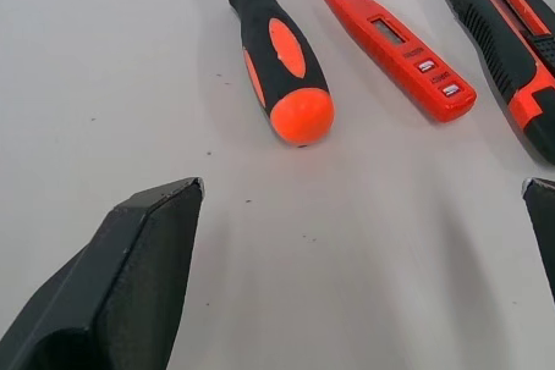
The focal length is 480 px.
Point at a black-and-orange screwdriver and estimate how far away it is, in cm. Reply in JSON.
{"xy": [284, 68], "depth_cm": 16.0}
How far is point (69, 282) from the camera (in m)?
0.06
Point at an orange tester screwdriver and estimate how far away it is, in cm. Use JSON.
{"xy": [430, 83], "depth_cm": 17.4}
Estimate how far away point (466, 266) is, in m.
0.15
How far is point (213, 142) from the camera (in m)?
0.17
